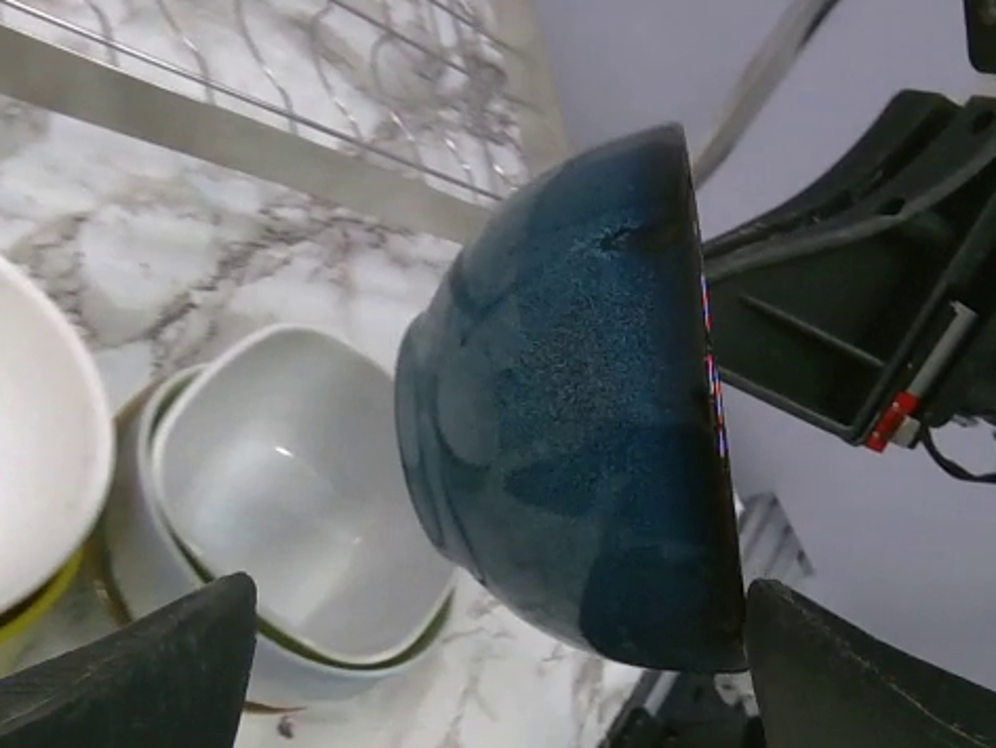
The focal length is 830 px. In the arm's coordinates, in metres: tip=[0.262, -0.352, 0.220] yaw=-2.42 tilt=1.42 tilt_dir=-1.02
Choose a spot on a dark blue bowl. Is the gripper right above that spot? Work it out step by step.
Dark blue bowl: pixel (563, 439)
Spot straight below the gripper: (57, 737)
Offset right in the image ≈ -0.006 m (as if seen from straight overhead; perspective puts the point's pixel right of the landing spot)
Offset up in the image ≈ 0.022 m
Image right, in the arm's axes = (cos(yaw), sin(yaw)) = (cos(-2.42), sin(-2.42)) = (-0.751, -0.661)
Image up, in the arm's axes = (-sin(yaw), cos(yaw)) = (0.661, -0.751)
Move = offset right × image right + offset up × image up = -0.006 × (-0.751, -0.661) + 0.022 × (0.661, -0.751) = (0.019, -0.013) m
New position = tip + move = (0.262, -0.352) + (0.019, -0.013) = (0.281, -0.365) m
Distance to move = √(0.019² + (-0.013)²) = 0.023 m
Lined up (within 0.02 m)? 0.023 ≥ 0.02, so no
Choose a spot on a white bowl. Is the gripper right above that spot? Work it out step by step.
White bowl: pixel (279, 470)
Spot straight below the gripper: (57, 737)
Offset right in the image ≈ 0.029 m
Offset up in the image ≈ 0.088 m
Image right, in the arm's axes = (cos(yaw), sin(yaw)) = (cos(-2.42), sin(-2.42)) = (-0.751, -0.661)
Image up, in the arm's axes = (-sin(yaw), cos(yaw)) = (0.661, -0.751)
Move = offset right × image right + offset up × image up = 0.029 × (-0.751, -0.661) + 0.088 × (0.661, -0.751) = (0.036, -0.085) m
New position = tip + move = (0.262, -0.352) + (0.036, -0.085) = (0.298, -0.437) m
Distance to move = √(0.036² + (-0.085)²) = 0.092 m
Lined up (within 0.02 m)? 0.092 ≥ 0.02, so no
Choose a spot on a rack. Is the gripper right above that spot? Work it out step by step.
Rack: pixel (390, 97)
Spot straight below the gripper: (57, 737)
Offset right in the image ≈ 0.088 m
Offset up in the image ≈ 0.386 m
Image right, in the arm's axes = (cos(yaw), sin(yaw)) = (cos(-2.42), sin(-2.42)) = (-0.751, -0.661)
Image up, in the arm's axes = (-sin(yaw), cos(yaw)) = (0.661, -0.751)
Move = offset right × image right + offset up × image up = 0.088 × (-0.751, -0.661) + 0.386 × (0.661, -0.751) = (0.189, -0.348) m
New position = tip + move = (0.262, -0.352) + (0.189, -0.348) = (0.451, -0.700) m
Distance to move = √(0.189² + (-0.348)²) = 0.396 m
Lined up (within 0.02 m)? 0.396 ≥ 0.02, so no
